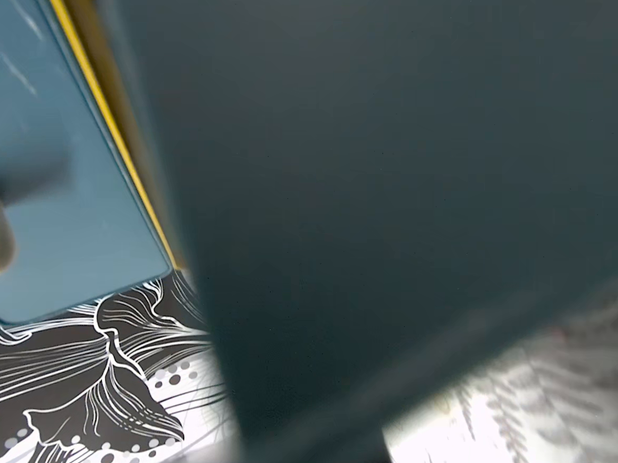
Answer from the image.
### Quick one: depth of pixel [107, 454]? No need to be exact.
57 centimeters

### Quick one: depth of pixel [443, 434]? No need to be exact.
13 centimeters

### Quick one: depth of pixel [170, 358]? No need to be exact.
61 centimeters

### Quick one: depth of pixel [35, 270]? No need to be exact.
15 centimeters

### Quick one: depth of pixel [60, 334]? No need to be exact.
57 centimeters

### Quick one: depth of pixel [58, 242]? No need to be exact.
14 centimeters

